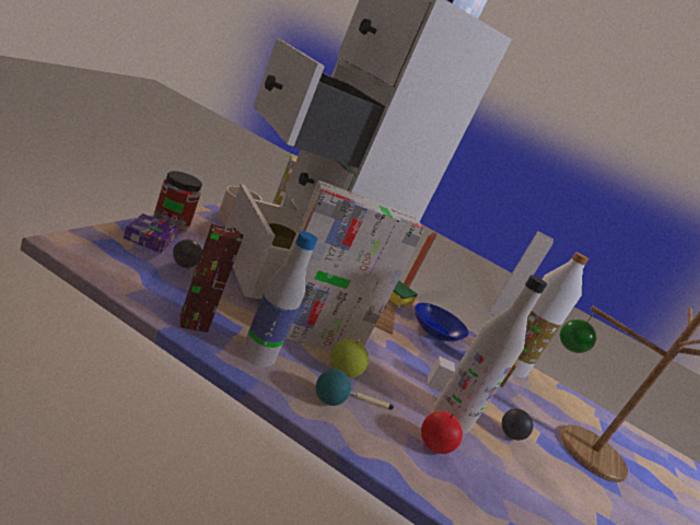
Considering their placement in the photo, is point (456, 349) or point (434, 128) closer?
point (434, 128)

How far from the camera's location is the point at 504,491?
814mm

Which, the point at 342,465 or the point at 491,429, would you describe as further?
the point at 491,429

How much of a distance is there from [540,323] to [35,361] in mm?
1665

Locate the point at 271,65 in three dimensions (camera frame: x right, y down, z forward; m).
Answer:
(-0.150, -0.380, 0.990)

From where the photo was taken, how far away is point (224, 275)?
816mm

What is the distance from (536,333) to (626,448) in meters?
0.304

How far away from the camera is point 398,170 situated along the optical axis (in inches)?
37.48

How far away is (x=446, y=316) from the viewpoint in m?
1.281

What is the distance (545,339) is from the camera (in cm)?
116.8

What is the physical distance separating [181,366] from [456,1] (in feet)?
5.598

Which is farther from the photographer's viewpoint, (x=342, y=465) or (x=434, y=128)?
(x=434, y=128)

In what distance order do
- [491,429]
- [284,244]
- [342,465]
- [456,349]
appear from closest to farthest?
[342,465] → [491,429] → [284,244] → [456,349]

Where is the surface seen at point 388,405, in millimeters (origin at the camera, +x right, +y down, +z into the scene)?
(66, 243, 876)

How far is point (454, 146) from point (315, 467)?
1381 mm

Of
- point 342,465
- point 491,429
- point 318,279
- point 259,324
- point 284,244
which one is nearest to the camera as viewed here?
point 342,465

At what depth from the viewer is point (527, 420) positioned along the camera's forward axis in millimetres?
933

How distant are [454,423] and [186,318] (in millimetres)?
461

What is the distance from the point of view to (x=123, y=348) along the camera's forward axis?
2.030m

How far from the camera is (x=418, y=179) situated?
3.218 ft

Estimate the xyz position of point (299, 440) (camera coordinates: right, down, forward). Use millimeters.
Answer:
(-75, 261, 756)

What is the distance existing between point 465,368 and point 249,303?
1.382ft

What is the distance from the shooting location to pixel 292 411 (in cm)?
77.4
